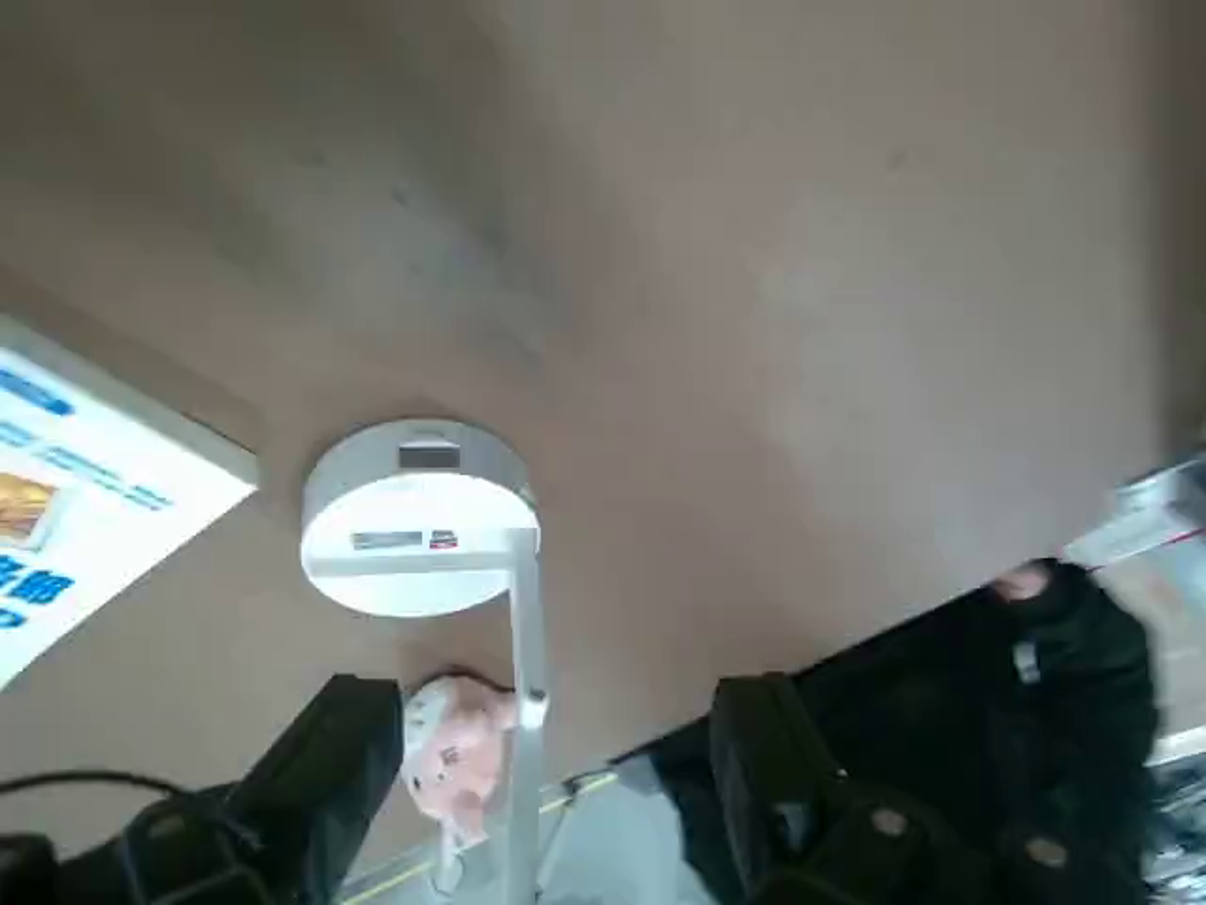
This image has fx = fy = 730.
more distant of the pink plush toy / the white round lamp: the pink plush toy
